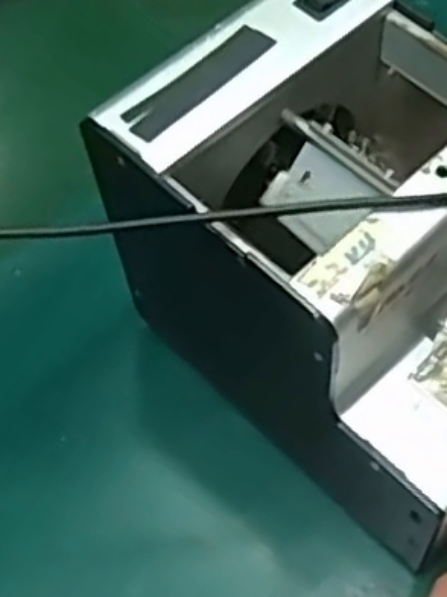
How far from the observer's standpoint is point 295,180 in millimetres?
346

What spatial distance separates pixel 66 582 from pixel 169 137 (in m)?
0.197

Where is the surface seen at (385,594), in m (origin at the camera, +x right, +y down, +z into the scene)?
(0.068, 0.125, 0.376)

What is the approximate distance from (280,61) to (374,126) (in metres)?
0.088

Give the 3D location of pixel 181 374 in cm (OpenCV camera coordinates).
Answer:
(-1.9, 3.5, 42.9)

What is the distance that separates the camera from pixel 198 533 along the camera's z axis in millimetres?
397

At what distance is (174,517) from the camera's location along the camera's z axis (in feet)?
1.317

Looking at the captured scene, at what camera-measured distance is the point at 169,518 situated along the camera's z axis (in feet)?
1.317

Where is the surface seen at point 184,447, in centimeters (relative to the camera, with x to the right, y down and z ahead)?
(-1.7, 6.7, 41.5)

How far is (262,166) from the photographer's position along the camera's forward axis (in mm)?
372

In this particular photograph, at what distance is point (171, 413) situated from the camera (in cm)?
42.3

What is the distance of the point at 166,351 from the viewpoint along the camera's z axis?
0.435 m

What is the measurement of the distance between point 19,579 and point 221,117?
21.5 centimetres

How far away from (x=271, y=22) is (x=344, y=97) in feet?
0.237

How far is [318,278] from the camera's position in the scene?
287 mm

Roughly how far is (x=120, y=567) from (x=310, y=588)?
8.2cm

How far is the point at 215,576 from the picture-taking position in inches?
15.29

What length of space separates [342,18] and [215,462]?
0.197 metres
